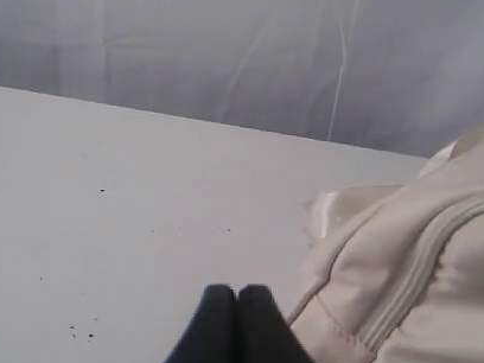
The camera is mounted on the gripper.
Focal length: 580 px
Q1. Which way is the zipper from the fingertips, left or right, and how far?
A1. right: 8.9 centimeters

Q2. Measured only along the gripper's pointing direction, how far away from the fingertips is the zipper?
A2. 15.4 centimeters

